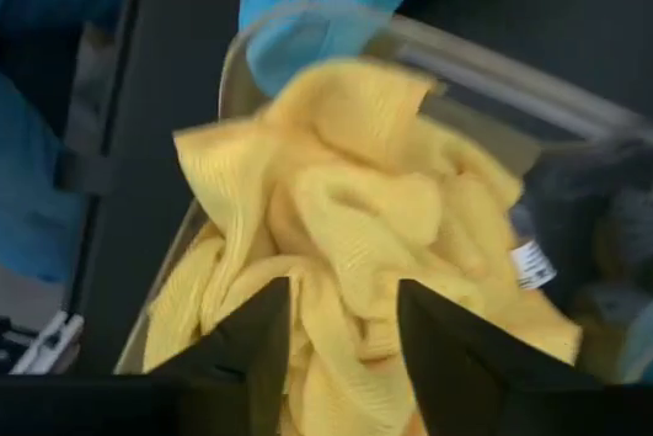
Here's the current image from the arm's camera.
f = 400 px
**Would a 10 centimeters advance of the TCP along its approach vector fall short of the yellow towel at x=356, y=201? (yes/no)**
No.

